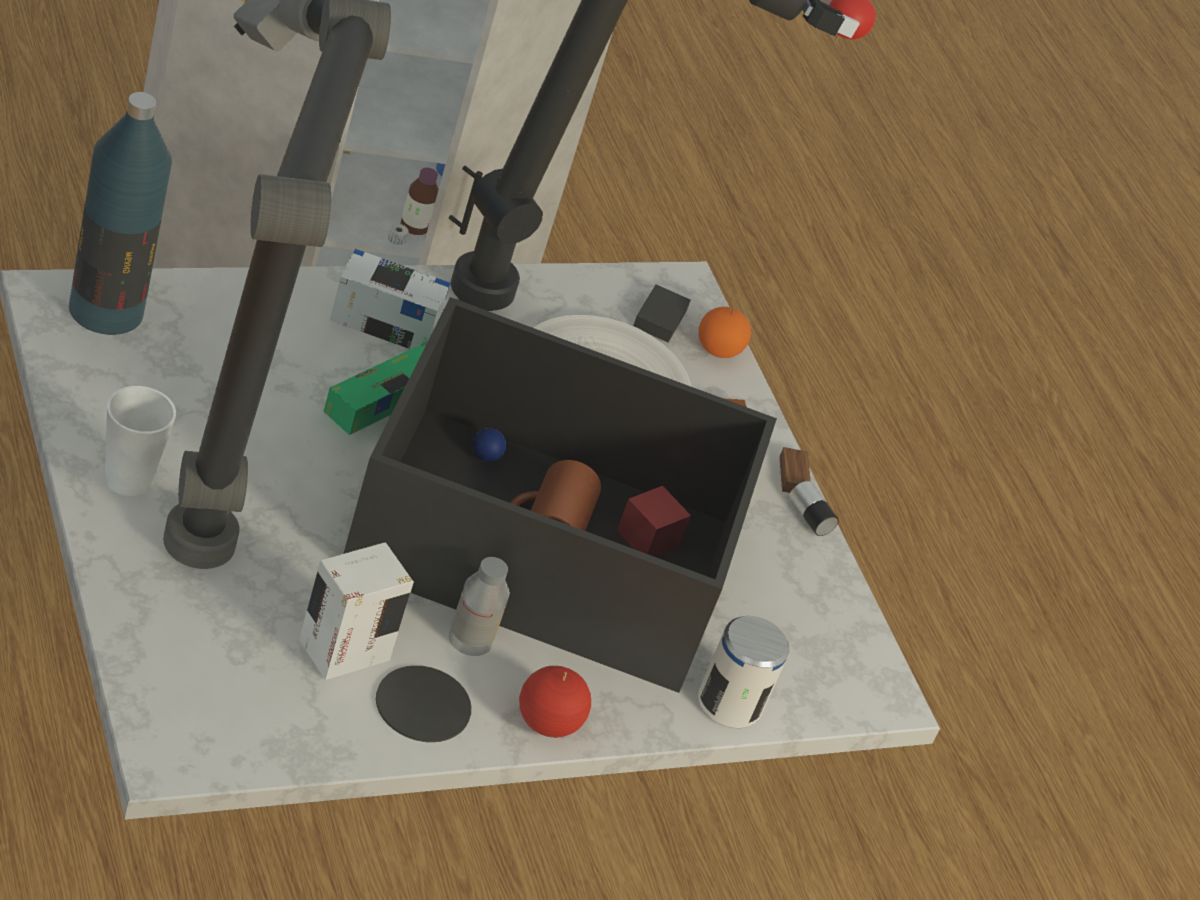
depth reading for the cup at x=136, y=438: 9.4 feet
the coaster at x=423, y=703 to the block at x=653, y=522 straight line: 1.2 feet
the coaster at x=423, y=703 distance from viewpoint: 9.3 feet
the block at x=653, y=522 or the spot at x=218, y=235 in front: the block at x=653, y=522
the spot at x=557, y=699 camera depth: 9.2 feet
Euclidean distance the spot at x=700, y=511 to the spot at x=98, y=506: 2.3 feet
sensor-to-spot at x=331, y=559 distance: 9.1 feet
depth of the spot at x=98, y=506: 9.6 feet
